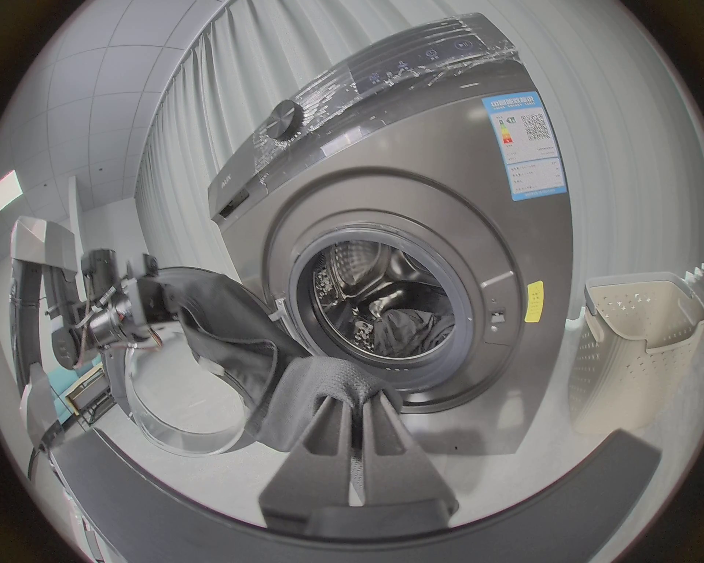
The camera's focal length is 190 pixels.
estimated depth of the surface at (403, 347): 0.44 m
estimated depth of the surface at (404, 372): 0.36 m
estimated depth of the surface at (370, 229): 0.24 m
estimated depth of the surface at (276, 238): 0.32 m
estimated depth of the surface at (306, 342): 0.41 m
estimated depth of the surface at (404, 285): 0.58 m
